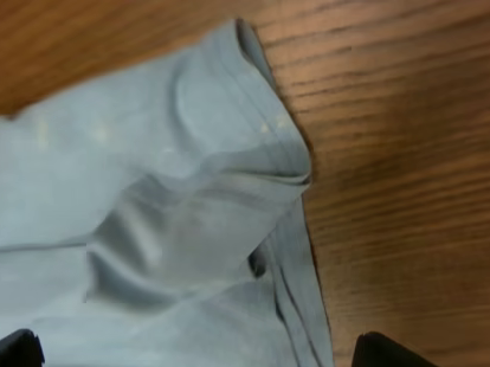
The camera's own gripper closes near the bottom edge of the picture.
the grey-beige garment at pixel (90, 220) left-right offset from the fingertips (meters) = 0.06 to the left
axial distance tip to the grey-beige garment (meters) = 0.12
